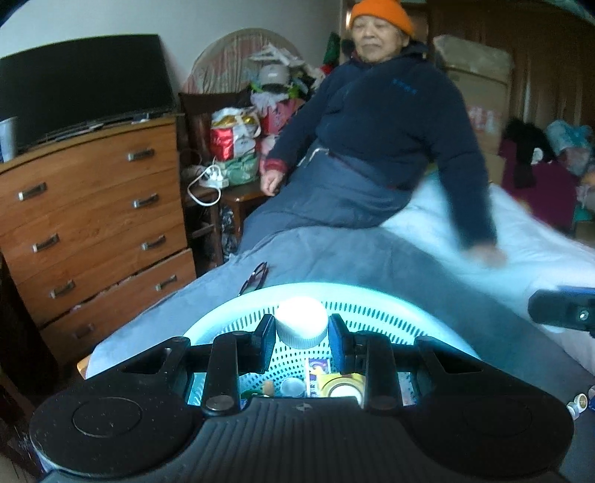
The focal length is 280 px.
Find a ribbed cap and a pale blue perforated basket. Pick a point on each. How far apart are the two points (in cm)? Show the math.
Ribbed cap: pixel (301, 324), depth ≈ 14.7 cm
Pale blue perforated basket: pixel (371, 293), depth ≈ 39.6 cm
Offset across the image ≈ 10.0 cm
Depth offset = 39.6 - 14.7 = 24.9 cm
Total distance = √(offset across the image² + depth offset²) = √(10.0² + 24.9²) = 26.8 cm
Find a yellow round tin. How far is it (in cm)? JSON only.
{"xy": [340, 388], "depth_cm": 26.5}
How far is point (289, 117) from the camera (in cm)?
163.1
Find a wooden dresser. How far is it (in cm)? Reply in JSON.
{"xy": [93, 208], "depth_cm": 77.8}
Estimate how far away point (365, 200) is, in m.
0.789
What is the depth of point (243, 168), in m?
1.452
